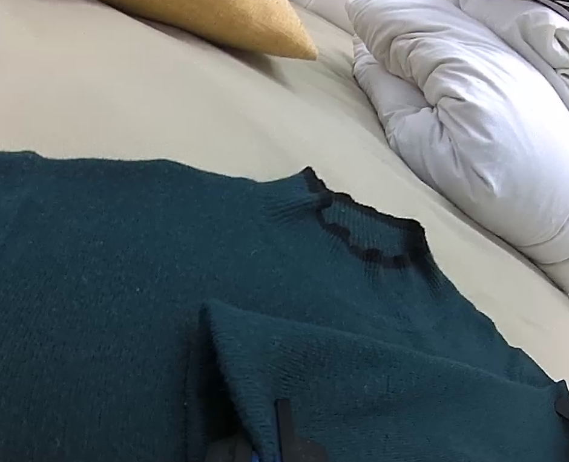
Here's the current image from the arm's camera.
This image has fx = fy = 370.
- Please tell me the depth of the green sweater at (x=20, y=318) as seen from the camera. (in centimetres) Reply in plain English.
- The depth of the green sweater at (x=20, y=318) is 9.2 centimetres.
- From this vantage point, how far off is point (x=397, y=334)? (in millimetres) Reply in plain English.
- From where the picture was taken, point (x=397, y=334) is about 193 millimetres away.
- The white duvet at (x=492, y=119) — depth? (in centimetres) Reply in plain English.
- The white duvet at (x=492, y=119) lies at roughly 35.9 centimetres from the camera.
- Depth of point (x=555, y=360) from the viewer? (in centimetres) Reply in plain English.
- The range from the camera to point (x=555, y=360) is 35.9 centimetres.
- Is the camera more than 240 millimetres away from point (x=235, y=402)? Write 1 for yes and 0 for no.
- 0
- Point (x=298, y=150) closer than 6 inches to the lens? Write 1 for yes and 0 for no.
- 0
